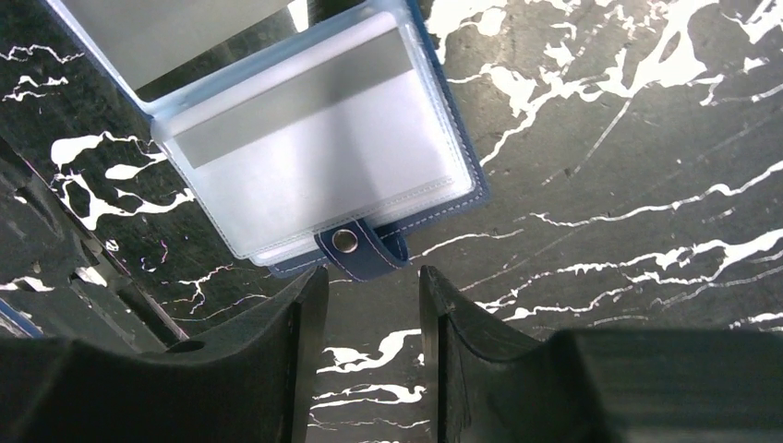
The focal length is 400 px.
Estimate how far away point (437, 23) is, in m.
0.127
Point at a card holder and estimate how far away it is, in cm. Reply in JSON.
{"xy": [314, 142], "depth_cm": 13.4}
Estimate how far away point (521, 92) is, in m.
0.138
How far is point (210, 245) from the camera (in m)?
0.181
